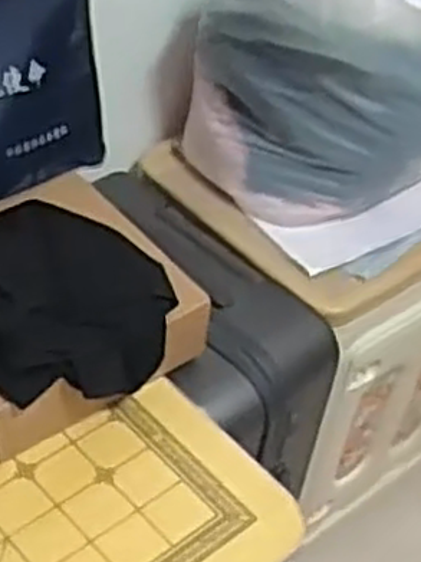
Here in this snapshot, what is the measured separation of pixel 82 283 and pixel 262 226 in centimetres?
41.0

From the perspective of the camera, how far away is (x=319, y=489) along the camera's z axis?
56.43 inches

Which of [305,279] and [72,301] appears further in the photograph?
[305,279]

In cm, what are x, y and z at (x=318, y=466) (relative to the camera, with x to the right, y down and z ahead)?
(15.5, 26.6, 137.1)

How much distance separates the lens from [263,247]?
1.216m

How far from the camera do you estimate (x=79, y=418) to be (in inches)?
36.23

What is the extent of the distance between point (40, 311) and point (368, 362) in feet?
1.750

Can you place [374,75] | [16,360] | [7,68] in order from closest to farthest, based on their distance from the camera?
[16,360]
[7,68]
[374,75]

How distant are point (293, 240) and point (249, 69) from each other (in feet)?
0.747

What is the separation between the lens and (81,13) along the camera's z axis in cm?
106.0

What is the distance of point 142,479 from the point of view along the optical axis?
36.43 inches

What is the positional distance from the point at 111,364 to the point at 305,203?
441mm

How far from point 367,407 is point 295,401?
30.3 cm

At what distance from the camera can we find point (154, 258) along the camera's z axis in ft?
3.264

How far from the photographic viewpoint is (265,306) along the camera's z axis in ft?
3.713

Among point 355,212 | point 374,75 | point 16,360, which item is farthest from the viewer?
point 355,212

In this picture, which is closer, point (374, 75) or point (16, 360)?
point (16, 360)

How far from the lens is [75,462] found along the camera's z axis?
3.044 feet

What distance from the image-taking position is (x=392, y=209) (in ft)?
4.256

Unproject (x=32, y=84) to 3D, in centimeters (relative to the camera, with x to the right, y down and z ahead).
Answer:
(-18.9, -20.6, 105.1)

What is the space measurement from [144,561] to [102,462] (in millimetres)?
119

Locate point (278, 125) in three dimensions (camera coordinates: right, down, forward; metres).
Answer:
(0.081, -0.185, 1.207)

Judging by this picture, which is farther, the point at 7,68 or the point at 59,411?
the point at 7,68
